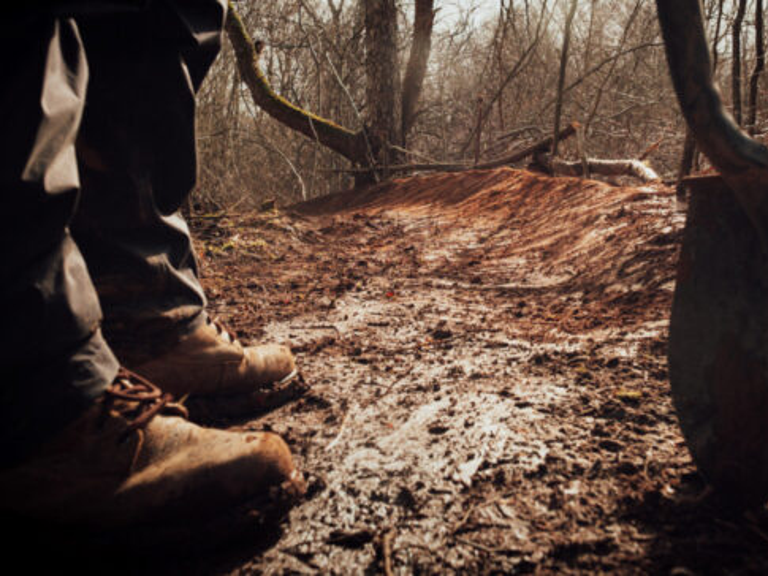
How far does the shovel blade at (754,320) lie from the point of view of this shot?
Answer:
Estimated at 49 centimetres.
How far does the fallen log at (475,166) lie from the point of view of this shot?
Answer:
Estimated at 294 centimetres.
How far does the work boot at (141,469) lie from the point of view of this shot?
Answer:
Estimated at 53 centimetres.
How far does the point at (46,382) lie from the point of view of this shot?
Answer:
Estimated at 48 centimetres.
How far does the point at (132,486) lie from the point of view of this shot?
Answer:
Estimated at 52 centimetres.
How far does the point at (222,483) lie from the point of view of this shot?
Answer:
Estimated at 54 centimetres.
How far apart, point to point, are the fallen log at (475,166) and the point at (222,483)?
Answer:
Approximately 253 centimetres.
